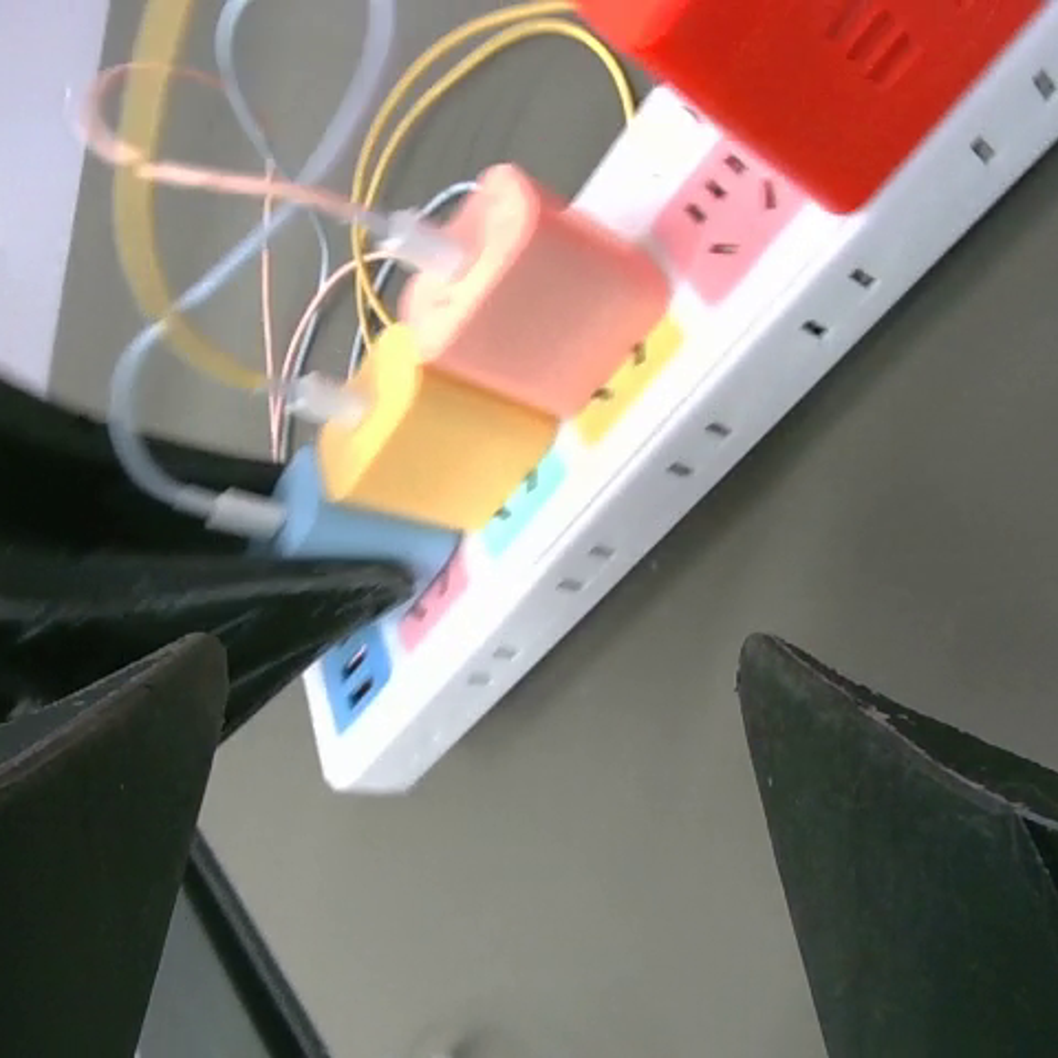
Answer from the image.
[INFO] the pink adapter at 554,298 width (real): 4.1 cm.
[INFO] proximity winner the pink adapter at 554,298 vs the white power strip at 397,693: The pink adapter.
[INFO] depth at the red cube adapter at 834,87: 14.0 cm.
